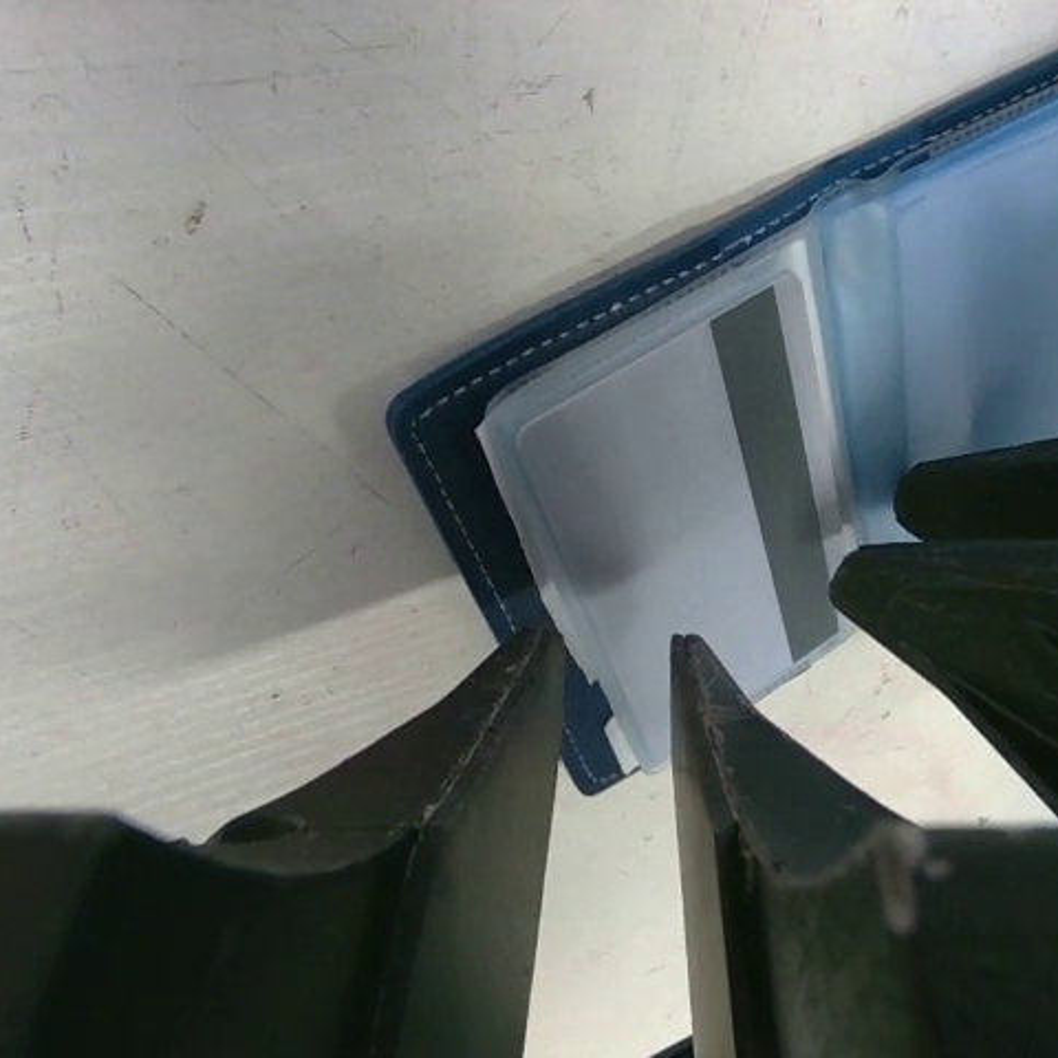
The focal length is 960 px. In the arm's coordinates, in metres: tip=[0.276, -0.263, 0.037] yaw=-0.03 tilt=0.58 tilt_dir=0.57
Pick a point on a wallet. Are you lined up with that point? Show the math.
Wallet: pixel (660, 450)
Spot straight below the gripper: (567, 592)
Offset right in the picture ~ 0.018 m
Offset up in the picture ~ 0.023 m
Picture right, in the arm's axes = (cos(yaw), sin(yaw)) = (cos(-0.03), sin(-0.03)) = (1.000, -0.030)
Picture up, in the arm's axes = (-sin(yaw), cos(yaw)) = (0.030, 1.000)
Move = offset right * picture right + offset up * picture up = 0.018 * (1.000, -0.030) + 0.023 * (0.030, 1.000) = (0.019, 0.022) m
Target = tip + move = (0.276, -0.263) + (0.019, 0.022) = (0.295, -0.241) m
Length of the move = sqrt(0.019**2 + 0.022**2) = 0.029 m
Lined up (within 0.02 m)? 0.029 >= 0.02, so no
